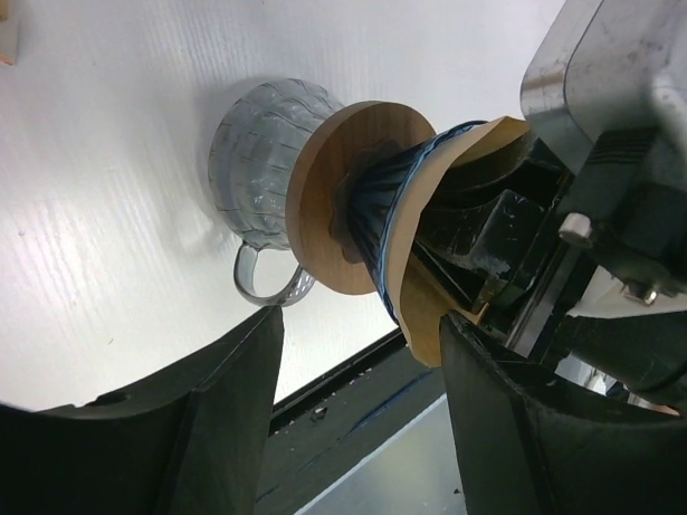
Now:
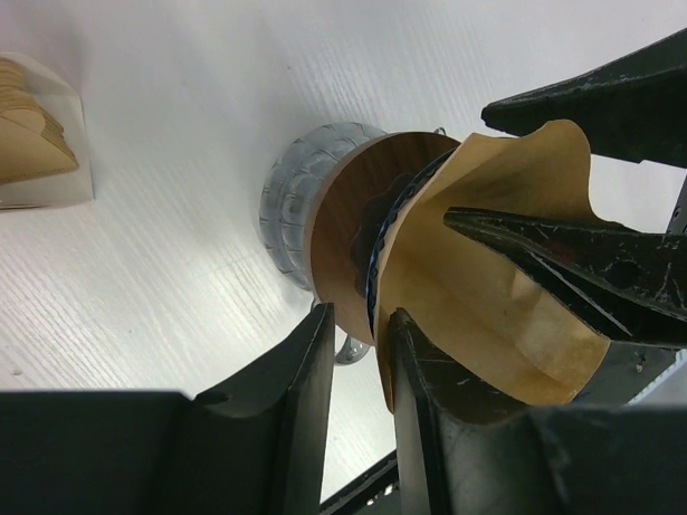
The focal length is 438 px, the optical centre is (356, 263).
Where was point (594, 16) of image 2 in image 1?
[496, 62]
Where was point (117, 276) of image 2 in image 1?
[20, 165]
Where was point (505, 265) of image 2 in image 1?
hidden
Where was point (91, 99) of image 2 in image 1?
out of view
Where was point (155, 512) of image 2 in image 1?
on the gripper
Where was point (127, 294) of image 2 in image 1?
[28, 189]
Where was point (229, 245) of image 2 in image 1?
[160, 164]
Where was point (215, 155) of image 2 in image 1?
[169, 65]
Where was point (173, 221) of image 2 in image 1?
[105, 121]
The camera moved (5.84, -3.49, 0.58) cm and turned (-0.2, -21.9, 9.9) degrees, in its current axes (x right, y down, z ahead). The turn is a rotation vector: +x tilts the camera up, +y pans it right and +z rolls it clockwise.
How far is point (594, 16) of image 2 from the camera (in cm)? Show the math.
In image 1: (496, 62)
Lens distortion: small
Corrected for the turn = (496, 62) rotated by (0.2, 21.9, -9.9) degrees = (668, -25)
Parallax in x = 668 − 594 = 74 px
Pixels from centre = 668 − 356 = 312 px
Depth = (focal length × move right − pixels from centre × move ahead) ÷ parallax = (438 × 5.84 − 312 × 0.58) ÷ 74 = (2557.92 − 180.96) ÷ 74 = 2376.96 ÷ 74 = 32.1 cm
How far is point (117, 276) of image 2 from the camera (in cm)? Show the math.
In image 1: (20, 165)
Lens distortion: small
Corrected for the turn = (20, 165) rotated by (0.2, 21.9, -9.9) degrees = (224, 217)
Parallax in x = 224 − 117 = 107 px
Pixels from centre = 224 − 356 = -132 px
Depth = (focal length × move right − pixels from centre × move ahead) ÷ parallax = (438 × 5.84 − (-132) × 0.58) ÷ 107 = (2557.92 − (-76.56)) ÷ 107 = 2634.48 ÷ 107 = 24.6 cm
